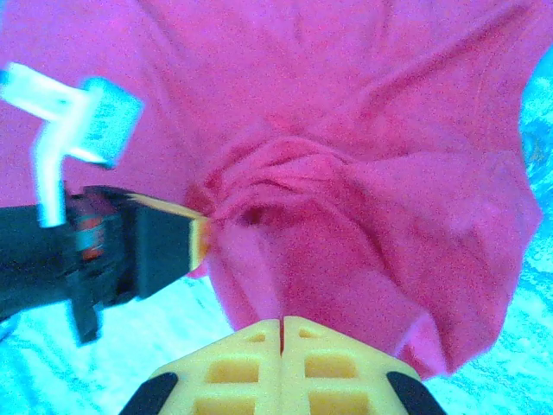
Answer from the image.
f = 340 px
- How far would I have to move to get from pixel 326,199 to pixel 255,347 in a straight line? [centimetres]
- 17.3 centimetres
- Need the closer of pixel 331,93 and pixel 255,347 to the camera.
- pixel 255,347
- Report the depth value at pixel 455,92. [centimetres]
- 24.2 centimetres
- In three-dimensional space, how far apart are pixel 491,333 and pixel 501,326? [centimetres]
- 0.8 centimetres
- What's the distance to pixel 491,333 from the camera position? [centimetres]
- 19.9 centimetres
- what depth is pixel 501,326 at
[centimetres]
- 20.0 centimetres
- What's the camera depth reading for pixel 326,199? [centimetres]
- 23.8 centimetres
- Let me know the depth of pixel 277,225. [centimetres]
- 24.6 centimetres
